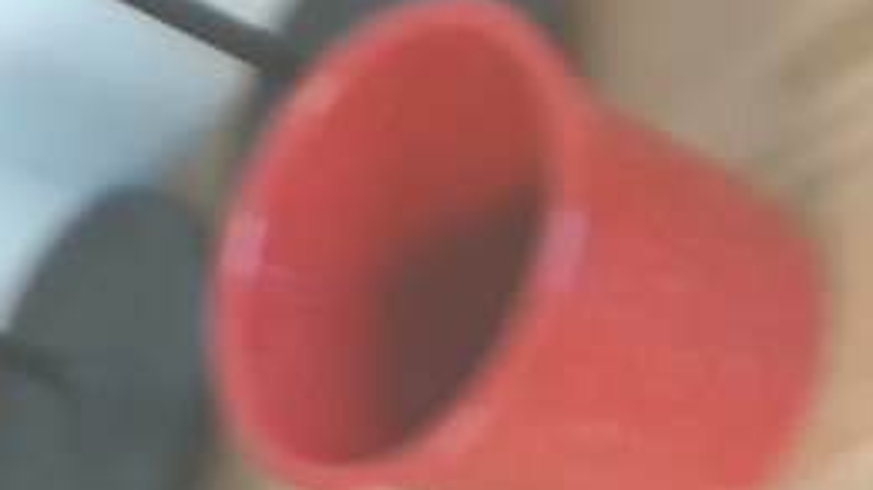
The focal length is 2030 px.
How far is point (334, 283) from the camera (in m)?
0.379
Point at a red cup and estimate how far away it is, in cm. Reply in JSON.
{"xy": [622, 293], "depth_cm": 31.7}
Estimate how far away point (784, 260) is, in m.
0.344
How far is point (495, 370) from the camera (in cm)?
31.1
